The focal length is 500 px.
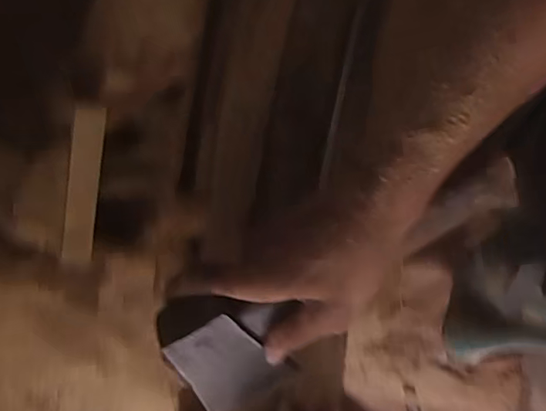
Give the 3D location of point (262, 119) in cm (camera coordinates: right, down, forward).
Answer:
(-1.2, -9.6, 55.5)

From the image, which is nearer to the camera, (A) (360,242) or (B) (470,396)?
(A) (360,242)

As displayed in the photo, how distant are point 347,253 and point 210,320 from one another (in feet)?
0.314

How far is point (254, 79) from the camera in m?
0.543

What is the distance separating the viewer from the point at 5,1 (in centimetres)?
86.3

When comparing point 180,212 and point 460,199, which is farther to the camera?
point 180,212

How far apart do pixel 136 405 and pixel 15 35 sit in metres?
0.745

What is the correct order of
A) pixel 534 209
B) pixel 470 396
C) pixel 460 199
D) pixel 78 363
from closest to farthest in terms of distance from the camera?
pixel 460 199, pixel 534 209, pixel 78 363, pixel 470 396

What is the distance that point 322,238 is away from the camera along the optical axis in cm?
28.6

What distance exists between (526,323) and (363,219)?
1.327 ft

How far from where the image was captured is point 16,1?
0.868m

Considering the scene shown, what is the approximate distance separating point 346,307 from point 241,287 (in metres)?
0.065

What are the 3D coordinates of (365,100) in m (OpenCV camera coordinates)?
(0.100, -0.114, 0.538)

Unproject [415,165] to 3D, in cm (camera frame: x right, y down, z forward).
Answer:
(7.7, -2.2, 27.1)

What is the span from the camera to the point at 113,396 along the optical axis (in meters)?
0.989

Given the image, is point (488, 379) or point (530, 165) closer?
point (530, 165)

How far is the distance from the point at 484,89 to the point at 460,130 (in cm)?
2.4

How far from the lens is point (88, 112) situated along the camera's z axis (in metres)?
0.551

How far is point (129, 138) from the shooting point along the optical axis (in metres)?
1.133

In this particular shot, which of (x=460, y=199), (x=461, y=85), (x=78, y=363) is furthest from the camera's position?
(x=78, y=363)

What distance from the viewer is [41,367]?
986 mm

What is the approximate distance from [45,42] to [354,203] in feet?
2.770

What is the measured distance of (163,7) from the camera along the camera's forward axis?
1.860 feet
